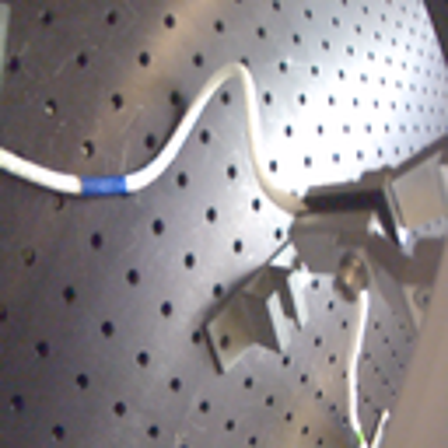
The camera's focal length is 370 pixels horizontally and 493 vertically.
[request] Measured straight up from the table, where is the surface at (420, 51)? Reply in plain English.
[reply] Relative to the table, the height of the surface at (420, 51) is 0.0 centimetres.
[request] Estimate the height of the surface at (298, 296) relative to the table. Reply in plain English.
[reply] Measured up from the table, the surface at (298, 296) is at 2.5 centimetres.
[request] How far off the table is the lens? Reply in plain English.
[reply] The camera is 18.4 centimetres above the table.
